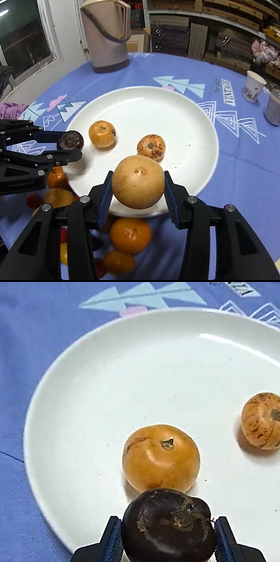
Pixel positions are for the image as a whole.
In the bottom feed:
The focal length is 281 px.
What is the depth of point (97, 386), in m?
0.22
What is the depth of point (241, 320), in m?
0.25
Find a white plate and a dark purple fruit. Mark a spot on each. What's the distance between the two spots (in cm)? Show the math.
White plate: pixel (168, 362), depth ≈ 24.3 cm
Dark purple fruit: pixel (168, 535), depth ≈ 10.5 cm
Difference across the image ≈ 11.3 cm
Depth difference = 24.3 − 10.5 = 13.8 cm
Total distance = √(difference across the image² + depth difference²) = √(11.3² + 13.8²) = 17.8 cm
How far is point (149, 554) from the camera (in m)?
0.10
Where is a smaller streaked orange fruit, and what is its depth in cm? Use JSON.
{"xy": [267, 421], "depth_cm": 17.7}
